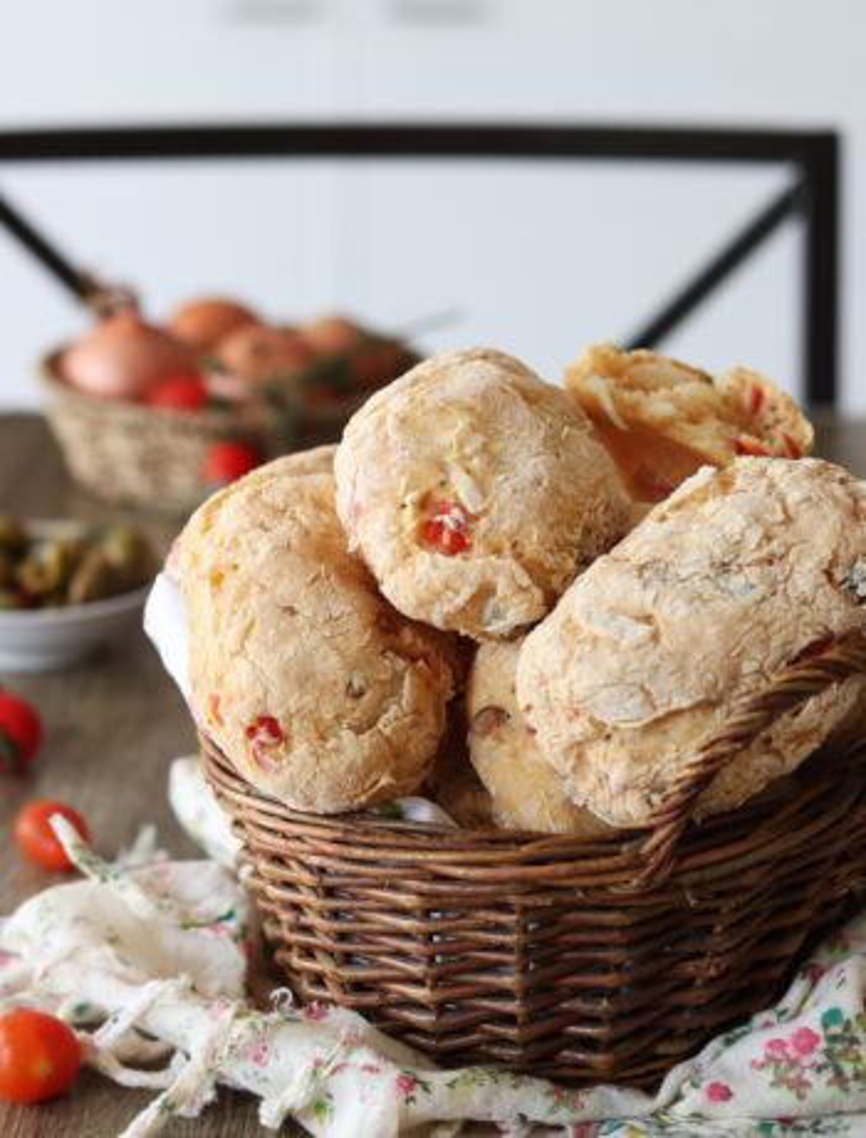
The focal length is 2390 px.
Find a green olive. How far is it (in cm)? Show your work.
Position in the image: (50, 565)
Endpoints: (21, 585), (82, 540)
Apparent size = sqrt((82 - 21)^2 + (585 - 540)^2) = 76 px
True size ≈ 3.2 cm
Depth = focal length * true size / apparent size = 2390 * 3.2 / 76 = 100.6 cm
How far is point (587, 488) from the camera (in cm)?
70.7
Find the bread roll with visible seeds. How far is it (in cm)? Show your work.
Position in the image: (305, 649)
Endpoints: (228, 488), (379, 800)
Apparent size = sqrt((379 - 228)^2 + (800 - 488)^2) = 347 px
True size ≈ 10.2 cm
Depth = focal length * true size / apparent size = 2390 * 10.2 / 347 = 70.3 cm
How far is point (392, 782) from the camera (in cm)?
70.6
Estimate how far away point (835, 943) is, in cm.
73.7
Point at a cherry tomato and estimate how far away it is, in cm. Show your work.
Position in the image: (43, 832)
Endpoints: (40, 802), (50, 867)
Apparent size = sqrt((50 - 40)^2 + (867 - 802)^2) = 66 px
True size ≈ 2.3 cm
Depth = focal length * true size / apparent size = 2390 * 2.3 / 66 = 83.3 cm
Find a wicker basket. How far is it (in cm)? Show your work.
Position in the image: (159, 441)
Endpoints: (58, 441), (335, 441)
Apparent size = 335 - 58 = 277 px
True size ≈ 13.8 cm
Depth = focal length * true size / apparent size = 2390 * 13.8 / 277 = 119.1 cm
